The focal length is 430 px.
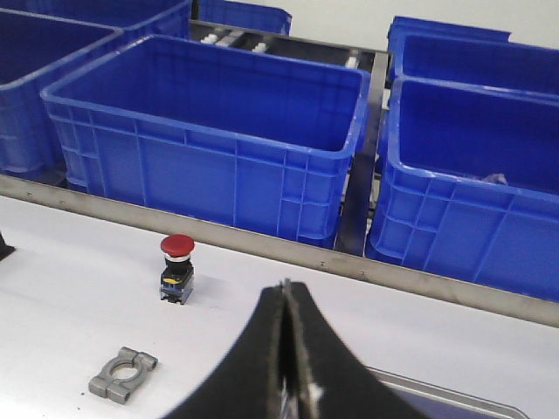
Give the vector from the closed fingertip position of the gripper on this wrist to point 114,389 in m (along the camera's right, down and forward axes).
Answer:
(-0.149, 0.140, 0.275)

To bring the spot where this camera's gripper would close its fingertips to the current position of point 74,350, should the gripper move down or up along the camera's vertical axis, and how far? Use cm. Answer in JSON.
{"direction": "down", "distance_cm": 12.1}

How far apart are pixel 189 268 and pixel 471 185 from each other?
1.118ft

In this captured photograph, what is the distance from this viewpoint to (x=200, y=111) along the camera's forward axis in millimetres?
870

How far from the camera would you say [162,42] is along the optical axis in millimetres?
821

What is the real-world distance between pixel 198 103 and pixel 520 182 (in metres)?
0.628

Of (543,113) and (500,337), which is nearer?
(500,337)

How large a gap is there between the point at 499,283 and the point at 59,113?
2.049 ft

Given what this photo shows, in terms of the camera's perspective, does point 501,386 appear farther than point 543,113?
No

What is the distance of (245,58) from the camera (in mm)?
797

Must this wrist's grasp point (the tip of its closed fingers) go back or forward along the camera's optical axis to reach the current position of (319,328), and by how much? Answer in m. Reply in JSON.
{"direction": "back", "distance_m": 0.029}

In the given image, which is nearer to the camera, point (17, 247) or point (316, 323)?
point (316, 323)

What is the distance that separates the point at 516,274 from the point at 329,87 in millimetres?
434

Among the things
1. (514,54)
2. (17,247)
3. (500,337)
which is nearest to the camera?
(500,337)

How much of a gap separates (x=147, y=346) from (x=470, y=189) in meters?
0.397

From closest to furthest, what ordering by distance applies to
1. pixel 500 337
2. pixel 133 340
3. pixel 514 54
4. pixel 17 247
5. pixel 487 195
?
pixel 133 340 < pixel 487 195 < pixel 500 337 < pixel 17 247 < pixel 514 54

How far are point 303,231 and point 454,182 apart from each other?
0.681 ft

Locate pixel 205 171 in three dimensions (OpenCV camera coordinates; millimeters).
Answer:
(-96, -38, 582)

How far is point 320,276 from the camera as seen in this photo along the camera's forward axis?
0.597 meters

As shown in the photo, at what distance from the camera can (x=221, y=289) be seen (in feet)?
1.793

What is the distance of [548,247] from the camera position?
20.36 inches

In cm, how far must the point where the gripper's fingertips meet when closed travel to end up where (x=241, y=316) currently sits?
40.9

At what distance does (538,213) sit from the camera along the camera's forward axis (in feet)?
1.622

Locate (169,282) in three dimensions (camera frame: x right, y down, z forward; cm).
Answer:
(-12.3, 9.5, 49.5)

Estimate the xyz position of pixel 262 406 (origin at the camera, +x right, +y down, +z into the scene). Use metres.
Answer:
(-0.002, 0.030, 0.064)

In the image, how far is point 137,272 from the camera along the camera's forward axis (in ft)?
1.825

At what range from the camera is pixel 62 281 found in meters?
0.527
